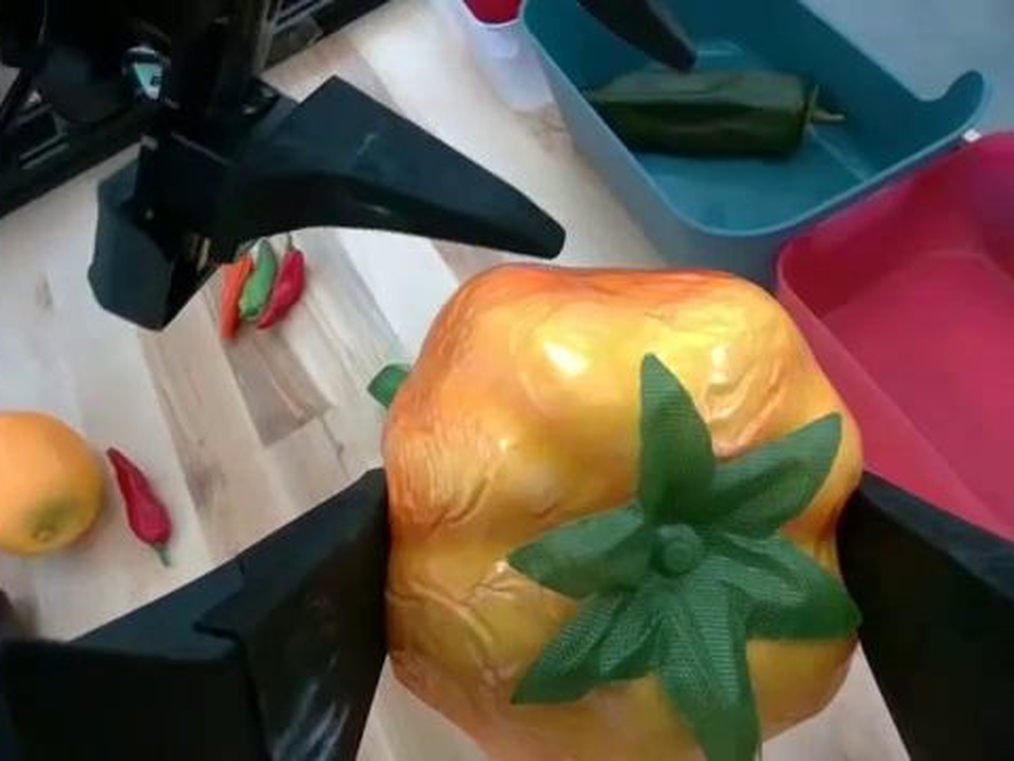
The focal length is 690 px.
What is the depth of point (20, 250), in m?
0.459
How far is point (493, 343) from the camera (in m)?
0.090
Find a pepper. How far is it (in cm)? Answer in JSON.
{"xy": [620, 497], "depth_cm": 8.5}
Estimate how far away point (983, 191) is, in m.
0.299
